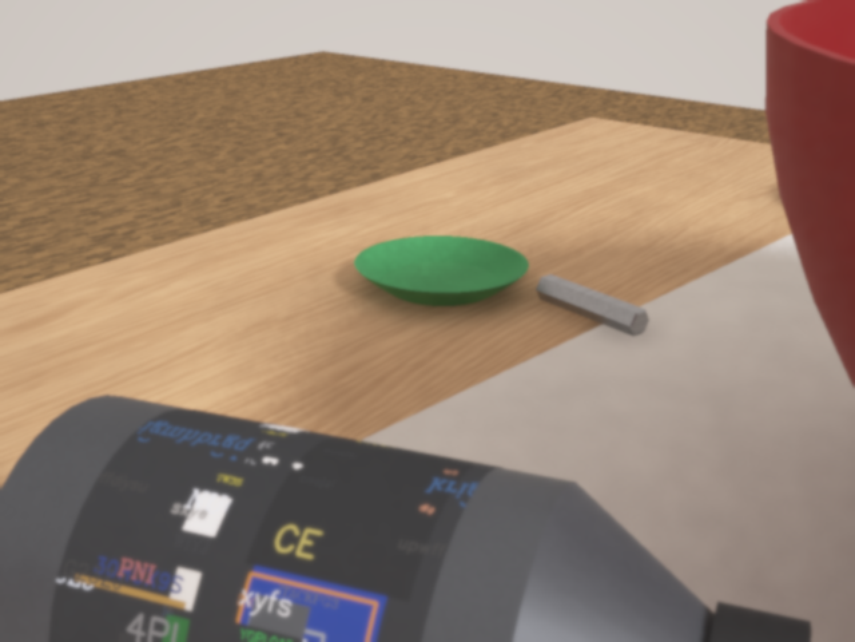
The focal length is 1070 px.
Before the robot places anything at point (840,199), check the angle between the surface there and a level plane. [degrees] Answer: 74
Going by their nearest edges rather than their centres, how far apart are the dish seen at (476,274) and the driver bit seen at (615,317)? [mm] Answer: 6
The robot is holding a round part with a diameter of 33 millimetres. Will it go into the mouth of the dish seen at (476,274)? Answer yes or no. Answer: Yes.
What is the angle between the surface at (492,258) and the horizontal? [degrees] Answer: 39
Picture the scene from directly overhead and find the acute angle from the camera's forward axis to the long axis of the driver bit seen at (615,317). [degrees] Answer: 40
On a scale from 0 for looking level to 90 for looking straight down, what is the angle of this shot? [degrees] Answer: 22
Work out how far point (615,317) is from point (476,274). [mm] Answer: 67
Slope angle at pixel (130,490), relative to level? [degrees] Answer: 30
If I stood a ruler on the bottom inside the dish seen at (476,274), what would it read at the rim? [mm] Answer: 7
